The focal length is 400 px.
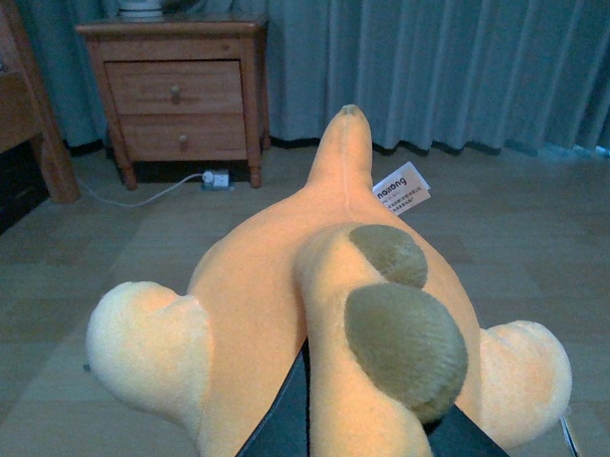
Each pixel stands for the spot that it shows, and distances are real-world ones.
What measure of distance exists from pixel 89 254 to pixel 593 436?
1.134 m

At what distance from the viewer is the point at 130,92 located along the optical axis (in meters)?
1.160

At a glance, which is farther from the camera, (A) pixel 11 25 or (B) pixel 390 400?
(A) pixel 11 25

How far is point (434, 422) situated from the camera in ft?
0.212

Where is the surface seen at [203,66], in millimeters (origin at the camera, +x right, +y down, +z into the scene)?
(-287, -457, 1131)

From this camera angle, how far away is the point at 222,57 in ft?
3.665

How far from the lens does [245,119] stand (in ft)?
3.983

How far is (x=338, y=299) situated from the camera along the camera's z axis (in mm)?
67

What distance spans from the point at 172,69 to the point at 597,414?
124.0 cm

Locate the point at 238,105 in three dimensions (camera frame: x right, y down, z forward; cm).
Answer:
(-19.7, -36.6, 119.5)

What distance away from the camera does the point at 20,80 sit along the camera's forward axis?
108.0cm

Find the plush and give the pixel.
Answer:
(262, 287)

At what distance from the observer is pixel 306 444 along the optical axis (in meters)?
0.061

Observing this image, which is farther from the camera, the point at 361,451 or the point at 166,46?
the point at 166,46

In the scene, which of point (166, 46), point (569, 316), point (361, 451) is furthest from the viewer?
point (166, 46)

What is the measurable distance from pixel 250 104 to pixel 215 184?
0.276 m

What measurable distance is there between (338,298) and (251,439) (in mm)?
26

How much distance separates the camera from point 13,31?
1.035m
